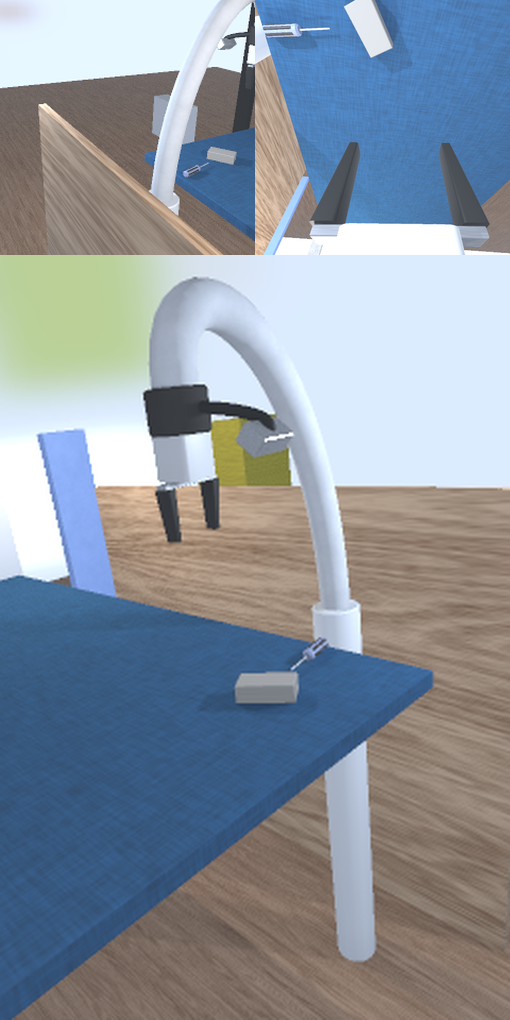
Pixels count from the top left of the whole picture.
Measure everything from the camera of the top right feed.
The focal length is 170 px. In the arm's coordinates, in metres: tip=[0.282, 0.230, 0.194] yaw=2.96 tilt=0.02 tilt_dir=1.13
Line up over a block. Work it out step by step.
Block: at (369, 26)
Spot straight below the gripper: (400, 54)
Offset right in the picture: about -0.049 m
Offset up in the picture: about 0.053 m
Picture right, in the arm's axes = (cos(yaw), sin(yaw)) = (cos(2.96), sin(2.96)) = (-0.984, 0.181)
Picture up, in the arm's axes = (-sin(yaw), cos(yaw)) = (-0.181, -0.984)
Move = offset right * picture right + offset up * picture up = -0.049 * (-0.984, 0.181) + 0.053 * (-0.181, -0.984) = (0.039, -0.061) m
Target = tip + move = (0.282, 0.230) + (0.039, -0.061) = (0.321, 0.169) m
Length of the move = sqrt(0.039^2 + (-0.061)^2) = 0.072 m
Lined up before moving (within 0.02 m)? 0.072 >= 0.02, so no
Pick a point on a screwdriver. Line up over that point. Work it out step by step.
Screwdriver: at (285, 30)
Spot straight below the gripper: (400, 54)
Offset right in the picture: about -0.192 m
Offset up in the picture: about 0.045 m
Picture right, in the arm's axes = (cos(yaw), sin(yaw)) = (cos(2.96), sin(2.96)) = (-0.984, 0.181)
Picture up, in the arm's axes = (-sin(yaw), cos(yaw)) = (-0.181, -0.984)
Move = offset right * picture right + offset up * picture up = -0.192 * (-0.984, 0.181) + 0.045 * (-0.181, -0.984) = (0.181, -0.079) m
Target = tip + move = (0.282, 0.230) + (0.181, -0.079) = (0.463, 0.151) m
Length of the move = sqrt(0.181^2 + (-0.079)^2) = 0.197 m
Lined up before moving (within 0.02 m)? 0.197 >= 0.02, so no
